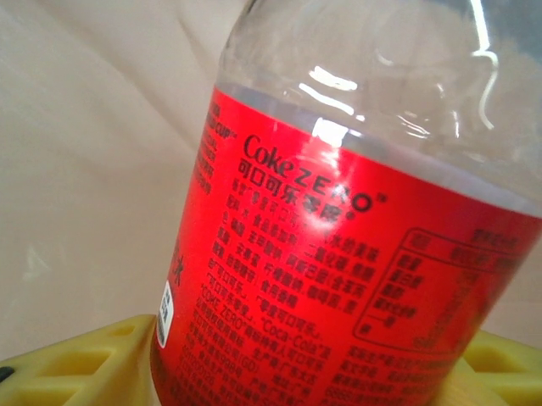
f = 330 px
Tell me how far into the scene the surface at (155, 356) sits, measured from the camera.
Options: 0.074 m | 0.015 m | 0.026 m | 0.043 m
0.074 m
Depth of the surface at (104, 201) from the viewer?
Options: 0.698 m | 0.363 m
0.363 m
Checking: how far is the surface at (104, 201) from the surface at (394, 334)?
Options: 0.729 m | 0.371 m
0.371 m
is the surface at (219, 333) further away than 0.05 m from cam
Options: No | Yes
Yes
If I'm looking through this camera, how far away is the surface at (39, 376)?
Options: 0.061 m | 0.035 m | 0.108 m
0.061 m
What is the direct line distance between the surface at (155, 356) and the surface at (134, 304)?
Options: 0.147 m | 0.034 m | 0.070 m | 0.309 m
0.309 m
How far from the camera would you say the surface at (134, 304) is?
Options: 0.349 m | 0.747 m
0.349 m
